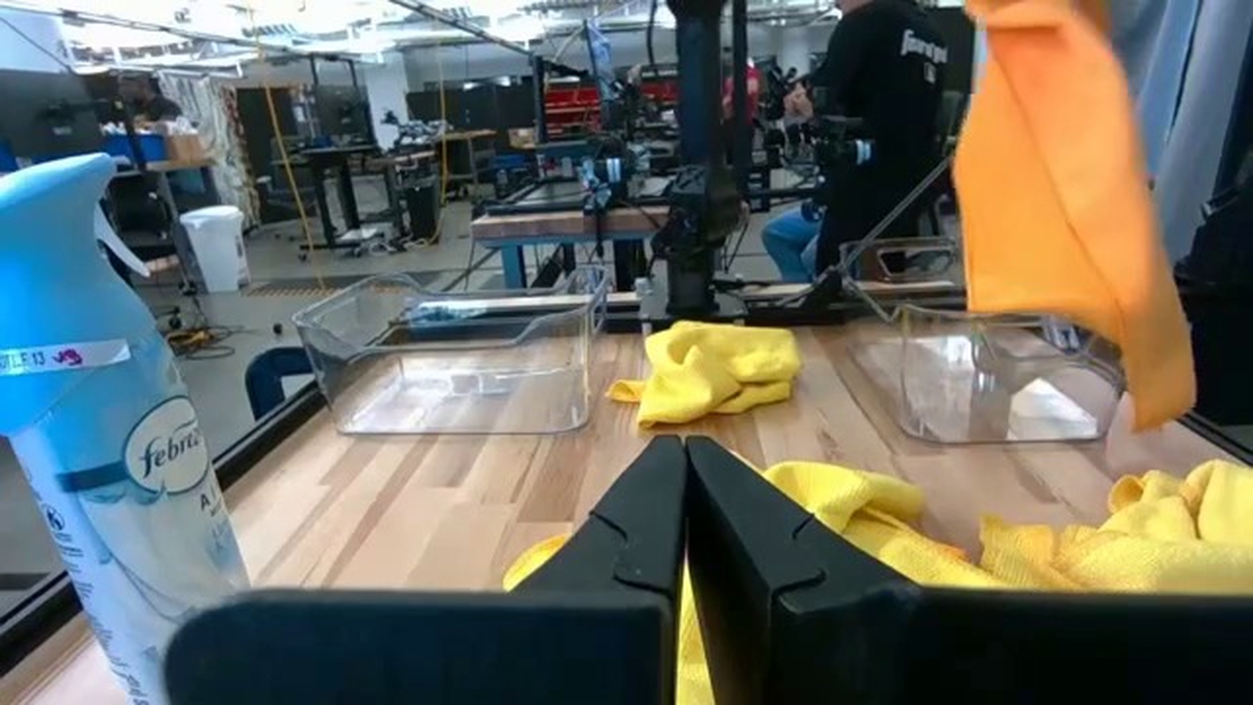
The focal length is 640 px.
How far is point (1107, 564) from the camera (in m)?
0.272
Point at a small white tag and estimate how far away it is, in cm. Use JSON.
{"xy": [53, 359], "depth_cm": 22.7}
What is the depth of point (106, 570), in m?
0.254
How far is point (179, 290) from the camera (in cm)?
411.2
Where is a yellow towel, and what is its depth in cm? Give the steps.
Position in the image: (725, 365)
Endpoints: (614, 384), (797, 351)
Apparent size = sqrt((797 - 614)**2 + (384 - 351)**2) = 186 px
True size ~ 17.1 cm
Depth = focal length * true size / apparent size = 640 * 17.1 / 186 = 58.8 cm
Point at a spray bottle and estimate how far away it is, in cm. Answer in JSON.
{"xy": [98, 414], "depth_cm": 23.8}
